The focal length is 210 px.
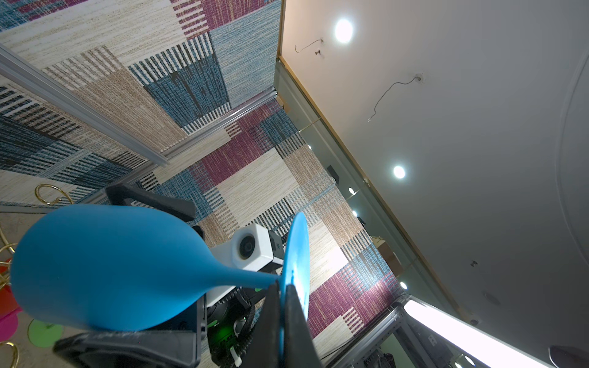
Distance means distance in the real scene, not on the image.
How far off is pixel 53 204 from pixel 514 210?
2.54m

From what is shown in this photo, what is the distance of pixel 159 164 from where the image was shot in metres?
0.85

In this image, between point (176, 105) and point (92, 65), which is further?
point (176, 105)

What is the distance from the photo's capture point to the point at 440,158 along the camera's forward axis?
68.25 inches

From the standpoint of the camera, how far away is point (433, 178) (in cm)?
190.5

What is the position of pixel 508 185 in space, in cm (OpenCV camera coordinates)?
(153.6, 3.9, 141.4)

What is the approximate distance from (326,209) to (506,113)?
4.218ft

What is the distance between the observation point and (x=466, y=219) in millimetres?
1836

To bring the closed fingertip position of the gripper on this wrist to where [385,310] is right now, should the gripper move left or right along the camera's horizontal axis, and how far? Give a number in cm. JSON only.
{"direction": "right", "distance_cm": 41.3}

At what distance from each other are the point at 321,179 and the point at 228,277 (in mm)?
831

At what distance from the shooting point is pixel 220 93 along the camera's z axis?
77.3 centimetres

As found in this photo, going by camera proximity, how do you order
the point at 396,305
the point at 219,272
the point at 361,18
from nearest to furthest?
the point at 219,272
the point at 396,305
the point at 361,18

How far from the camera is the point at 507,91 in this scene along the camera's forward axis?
1171 millimetres

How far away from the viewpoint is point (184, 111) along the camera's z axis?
0.74 metres

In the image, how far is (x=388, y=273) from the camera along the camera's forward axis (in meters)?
0.88

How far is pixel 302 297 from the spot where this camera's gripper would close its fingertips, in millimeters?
29

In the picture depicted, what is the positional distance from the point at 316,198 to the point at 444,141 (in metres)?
1.39

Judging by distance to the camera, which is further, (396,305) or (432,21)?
(432,21)

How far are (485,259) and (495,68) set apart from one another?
1600 mm

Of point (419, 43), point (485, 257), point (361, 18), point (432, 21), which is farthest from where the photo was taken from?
point (485, 257)

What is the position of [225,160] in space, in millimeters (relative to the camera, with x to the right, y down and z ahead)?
(-268, -78, 925)

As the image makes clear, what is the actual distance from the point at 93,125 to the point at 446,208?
2.49m

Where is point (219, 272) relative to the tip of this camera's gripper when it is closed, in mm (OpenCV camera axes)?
(-38, -1, 22)

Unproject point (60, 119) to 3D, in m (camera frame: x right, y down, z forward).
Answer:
(-0.547, -0.136, 0.501)

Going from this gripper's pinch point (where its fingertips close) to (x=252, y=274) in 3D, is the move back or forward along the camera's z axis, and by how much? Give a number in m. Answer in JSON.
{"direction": "forward", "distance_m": 0.020}

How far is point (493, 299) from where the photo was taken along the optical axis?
2049 millimetres

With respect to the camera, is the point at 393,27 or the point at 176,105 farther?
the point at 393,27
